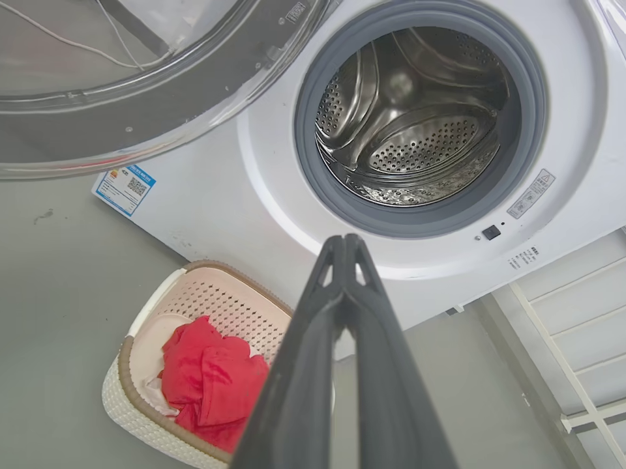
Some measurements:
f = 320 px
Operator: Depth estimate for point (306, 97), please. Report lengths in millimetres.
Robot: Approx. 433 millimetres.
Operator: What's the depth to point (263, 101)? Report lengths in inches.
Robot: Approx. 17.7 inches.
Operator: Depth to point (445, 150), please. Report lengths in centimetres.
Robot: Approx. 77.5 centimetres.
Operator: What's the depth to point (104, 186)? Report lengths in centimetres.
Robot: Approx. 57.4 centimetres.
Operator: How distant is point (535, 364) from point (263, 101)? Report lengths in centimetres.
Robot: Approx. 236.7 centimetres.
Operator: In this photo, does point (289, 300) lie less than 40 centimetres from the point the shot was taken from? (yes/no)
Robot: No.
